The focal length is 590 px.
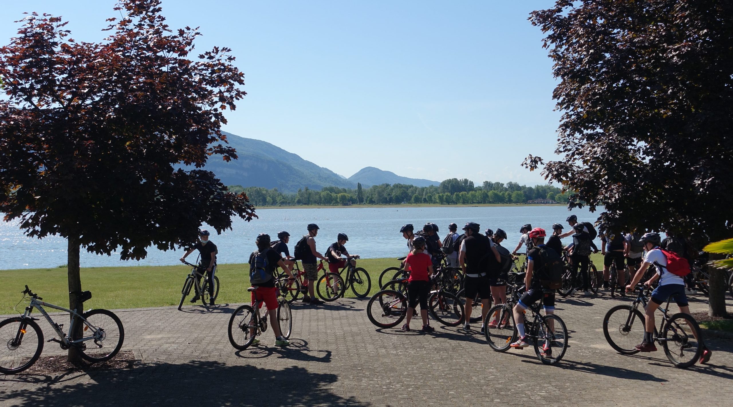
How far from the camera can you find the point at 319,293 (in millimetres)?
14695

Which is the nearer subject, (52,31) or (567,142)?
(52,31)

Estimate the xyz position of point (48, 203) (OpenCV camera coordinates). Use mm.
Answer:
(-3787, -2, 7066)

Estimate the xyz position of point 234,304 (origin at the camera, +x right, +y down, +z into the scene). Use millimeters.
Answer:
(-3096, 2363, 13930)

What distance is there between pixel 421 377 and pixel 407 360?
0.92m

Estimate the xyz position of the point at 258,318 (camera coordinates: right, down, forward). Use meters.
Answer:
(-1.70, 1.80, 9.31)

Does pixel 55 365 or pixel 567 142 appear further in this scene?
pixel 567 142

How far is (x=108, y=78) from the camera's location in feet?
25.9

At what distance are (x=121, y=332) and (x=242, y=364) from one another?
70.3 inches

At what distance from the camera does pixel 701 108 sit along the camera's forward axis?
9.45m

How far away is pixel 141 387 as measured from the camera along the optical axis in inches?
276

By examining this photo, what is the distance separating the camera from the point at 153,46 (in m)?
8.30

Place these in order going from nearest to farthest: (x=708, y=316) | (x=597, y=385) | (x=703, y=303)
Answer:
(x=597, y=385)
(x=708, y=316)
(x=703, y=303)

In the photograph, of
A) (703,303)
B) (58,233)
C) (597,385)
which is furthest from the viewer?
(703,303)

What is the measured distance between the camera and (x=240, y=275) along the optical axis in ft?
70.8

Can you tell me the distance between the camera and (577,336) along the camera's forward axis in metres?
9.85

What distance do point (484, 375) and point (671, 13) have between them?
7241mm

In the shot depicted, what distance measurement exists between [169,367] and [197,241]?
174 cm

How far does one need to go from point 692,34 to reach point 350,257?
28.8 feet

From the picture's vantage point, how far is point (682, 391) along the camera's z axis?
21.8ft

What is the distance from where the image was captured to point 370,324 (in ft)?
37.0

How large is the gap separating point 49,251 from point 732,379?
179 ft

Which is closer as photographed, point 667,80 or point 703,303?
point 667,80
